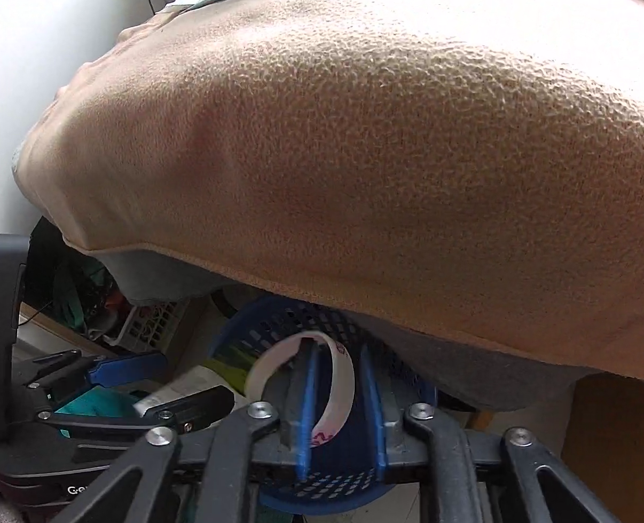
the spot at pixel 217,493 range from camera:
0.05 meters
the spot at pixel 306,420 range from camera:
0.08 meters
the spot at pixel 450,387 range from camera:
0.22 meters
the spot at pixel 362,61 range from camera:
0.08 meters
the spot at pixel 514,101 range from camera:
0.06 meters
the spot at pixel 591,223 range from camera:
0.07 meters
